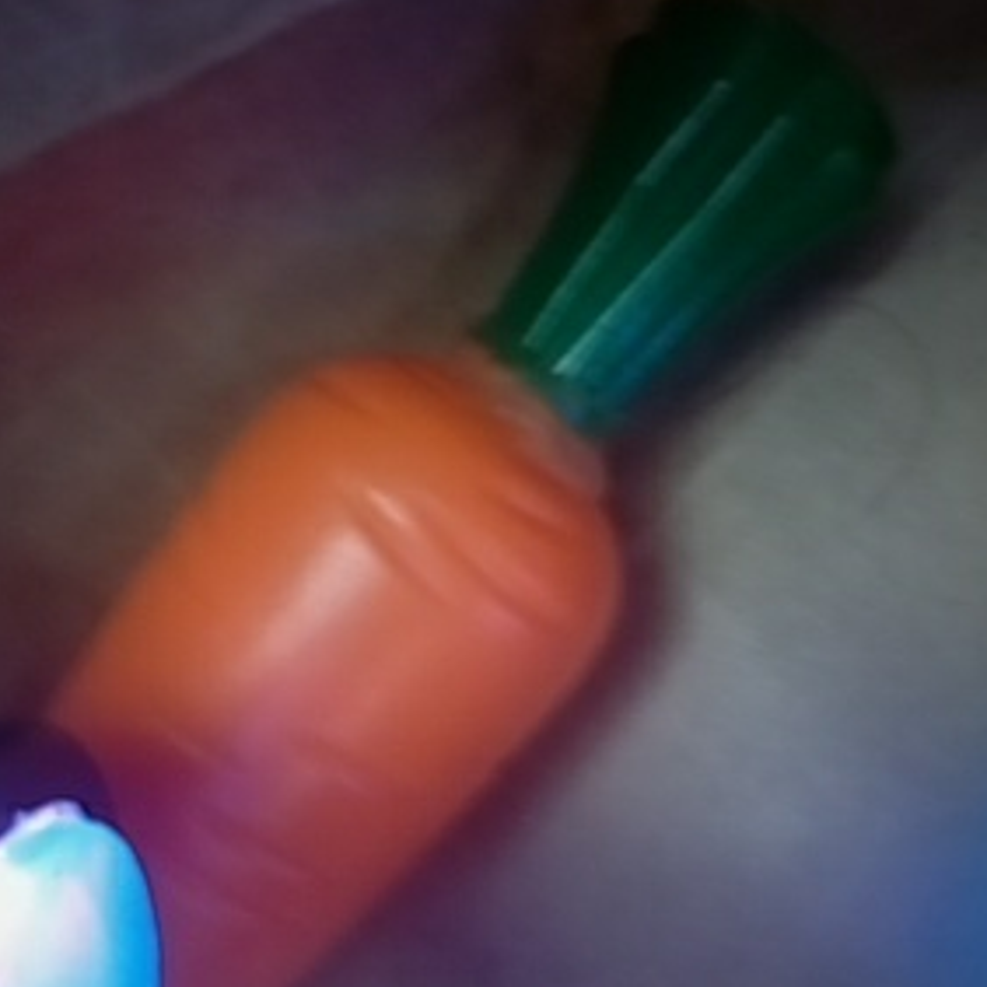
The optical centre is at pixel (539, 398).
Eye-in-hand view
Input: Where would the carrot be in the camera's coordinate system (x forward, y left, z up)? Give x, y, z in m.
Output: (0.075, 0.011, -0.017)
